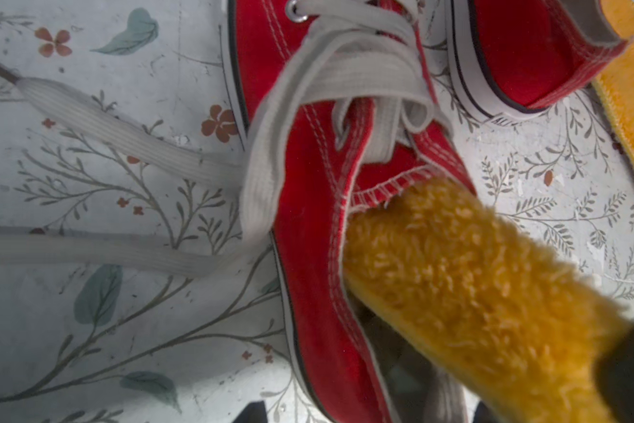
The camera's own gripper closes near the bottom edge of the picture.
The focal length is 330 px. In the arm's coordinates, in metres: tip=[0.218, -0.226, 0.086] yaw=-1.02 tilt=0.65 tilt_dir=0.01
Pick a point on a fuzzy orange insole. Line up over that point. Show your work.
Fuzzy orange insole: at (470, 290)
Spot straight below the gripper: (313, 354)
Gap right in the image ~ 0.016 m
Gap up in the image ~ 0.036 m
Image right, in the arm's axes = (cos(yaw), sin(yaw)) = (cos(-1.02), sin(-1.02)) = (0.523, -0.852)
Image up, in the arm's axes = (-sin(yaw), cos(yaw)) = (0.852, 0.523)
Move = gap right * image right + gap up * image up = 0.016 * (0.523, -0.852) + 0.036 * (0.852, 0.523) = (0.039, 0.005) m
Target = tip + move = (0.218, -0.226) + (0.039, 0.005) = (0.257, -0.221) m
Length of the move = sqrt(0.039**2 + 0.005**2) = 0.039 m
Lined up already (within 0.02 m)? 0.039 >= 0.02, so no
